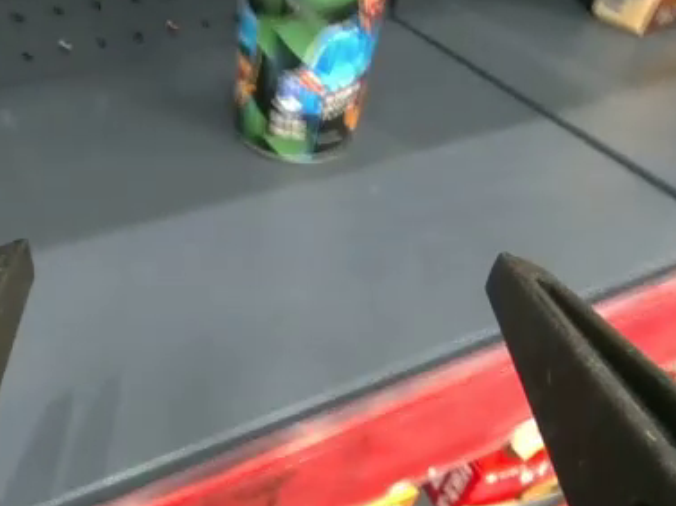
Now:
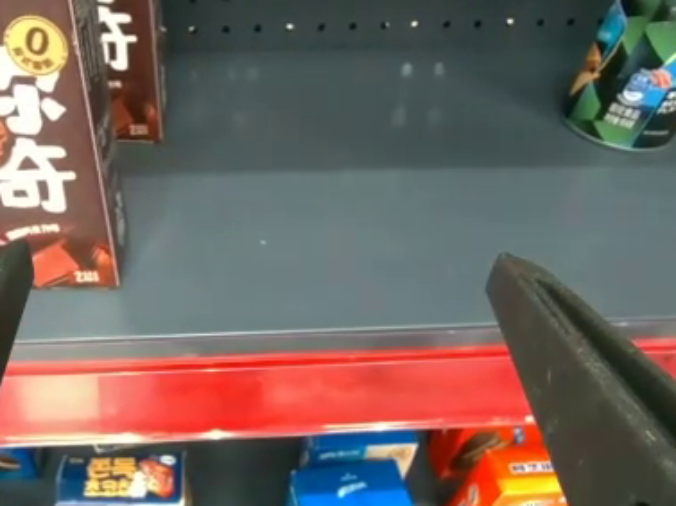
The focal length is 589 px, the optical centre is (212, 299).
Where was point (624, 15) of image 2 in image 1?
[252, 13]
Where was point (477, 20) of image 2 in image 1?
[136, 32]
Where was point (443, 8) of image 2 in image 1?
[91, 24]
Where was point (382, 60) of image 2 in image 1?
[32, 98]
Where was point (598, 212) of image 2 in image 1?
[275, 251]
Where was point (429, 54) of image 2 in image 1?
[90, 81]
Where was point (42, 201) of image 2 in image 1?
out of view
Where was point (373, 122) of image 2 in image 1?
[11, 187]
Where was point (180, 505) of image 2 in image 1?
out of view
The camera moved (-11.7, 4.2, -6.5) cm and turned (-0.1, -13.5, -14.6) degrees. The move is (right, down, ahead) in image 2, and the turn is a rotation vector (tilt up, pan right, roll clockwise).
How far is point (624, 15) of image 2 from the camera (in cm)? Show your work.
Same point in image 1: (252, 13)
Lens distortion: small
With the camera's turn undone = (252, 13) rotated by (0.1, 13.5, 14.6) degrees = (472, 33)
Parallax in x = 472 - 624 = -152 px
Pixels from centre = 472 - 212 = 260 px
Depth = (focal length × move right - pixels from centre × move ahead) / parallax = (589 × (-11.7) - 260 × (-6.5)) / (-152) = (-6891.3 - (-1690)) / (-152) = -5201.3 / (-152) = 34.2 cm
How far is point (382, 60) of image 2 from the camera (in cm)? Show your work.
Same point in image 1: (32, 98)
Lens distortion: small
With the camera's turn undone = (32, 98) rotated by (0.1, 13.5, 14.6) degrees = (228, 83)
Parallax in x = 228 - 382 = -154 px
Pixels from centre = 228 - 212 = 16 px
Depth = (focal length × move right - pixels from centre × move ahead) / parallax = (589 × (-11.7) - 16 × (-6.5)) / (-154) = (-6891.3 - (-104)) / (-154) = -6787.3 / (-154) = 44.1 cm
